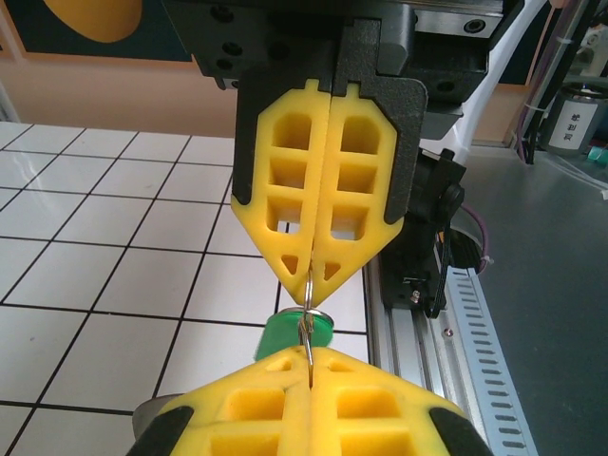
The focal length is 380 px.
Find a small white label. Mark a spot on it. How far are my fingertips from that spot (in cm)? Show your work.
Where the fingertips would meet: pixel (307, 366), depth ~ 9.4 cm
Small white label: pixel (568, 132), depth ~ 65.2 cm
Forward = object depth - fingertip depth = 65.2 - 9.4 = 55.8 cm
Right of the fingertips ~ 46.5 cm
Down from the fingertips ~ -20.5 cm
Total distance = sqrt(forward**2 + right**2 + down**2) = sqrt(55.8**2 + 46.5**2 + (-20.5)**2) = 75.5 cm
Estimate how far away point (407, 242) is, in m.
0.441
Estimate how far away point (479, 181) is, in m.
0.617
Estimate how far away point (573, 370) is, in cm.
37.6
